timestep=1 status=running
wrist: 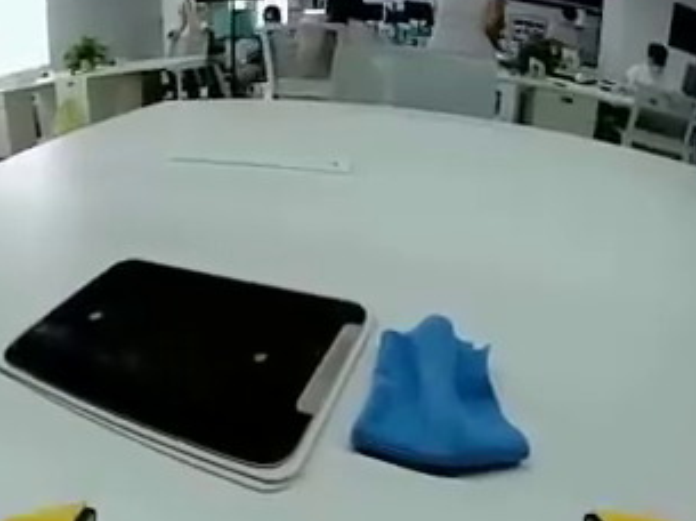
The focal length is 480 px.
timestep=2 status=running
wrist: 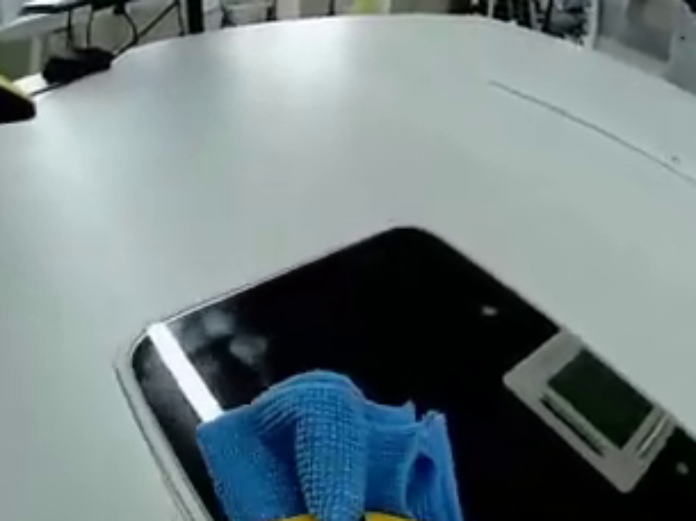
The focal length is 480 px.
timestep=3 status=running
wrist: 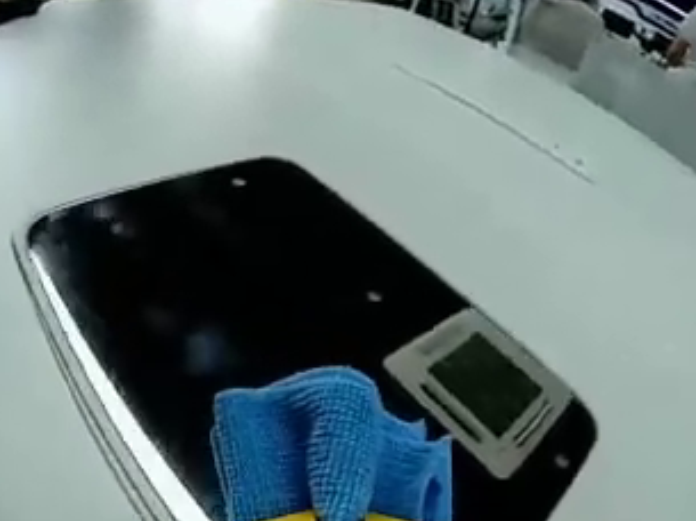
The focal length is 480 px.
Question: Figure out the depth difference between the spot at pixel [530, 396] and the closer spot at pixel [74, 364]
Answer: Measured from the camera, the spot at pixel [530, 396] sits behind the spot at pixel [74, 364] by 44 millimetres.

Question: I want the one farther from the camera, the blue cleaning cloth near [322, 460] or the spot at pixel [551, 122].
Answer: Between the spot at pixel [551, 122] and the blue cleaning cloth near [322, 460], the one that lies farther from the camera is the spot at pixel [551, 122].

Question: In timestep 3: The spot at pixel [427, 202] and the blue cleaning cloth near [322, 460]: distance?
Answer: A straight line from the spot at pixel [427, 202] to the blue cleaning cloth near [322, 460] would be 211 millimetres long.

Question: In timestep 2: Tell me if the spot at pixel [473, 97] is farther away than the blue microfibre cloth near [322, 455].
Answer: Yep

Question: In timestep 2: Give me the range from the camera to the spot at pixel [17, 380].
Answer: Seen from the camera, the spot at pixel [17, 380] lies at a depth of 156 millimetres.

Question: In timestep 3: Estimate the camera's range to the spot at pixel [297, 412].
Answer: The estimated depth of the spot at pixel [297, 412] from the camera is 120 millimetres.

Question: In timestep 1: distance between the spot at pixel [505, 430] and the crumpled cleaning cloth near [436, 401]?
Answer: The crumpled cleaning cloth near [436, 401] lies at a distance from the spot at pixel [505, 430] of about 39 millimetres.

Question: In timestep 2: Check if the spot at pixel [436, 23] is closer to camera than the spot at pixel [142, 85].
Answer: Nope

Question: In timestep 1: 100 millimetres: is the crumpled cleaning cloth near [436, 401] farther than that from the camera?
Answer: Yep

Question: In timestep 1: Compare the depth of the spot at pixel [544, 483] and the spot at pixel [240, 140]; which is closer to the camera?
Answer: Out of the spot at pixel [544, 483] and the spot at pixel [240, 140], closest to the camera is the spot at pixel [544, 483].

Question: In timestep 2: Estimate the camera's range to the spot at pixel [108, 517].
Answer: The spot at pixel [108, 517] is at a depth of 119 millimetres.

